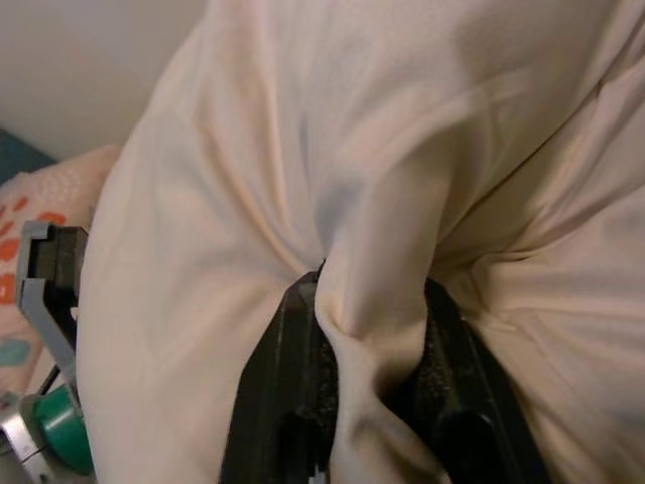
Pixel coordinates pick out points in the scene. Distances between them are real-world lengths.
| the spot at pixel <621, 88> ↔ the spot at pixel <519, 170> distance | 0.024 m |
| camera depth of the spot at pixel <131, 378> | 0.112 m |
| the spot at pixel <143, 304> ↔ the spot at pixel <131, 378> distance | 0.022 m |
| depth to the spot at pixel <494, 130> | 0.075 m |
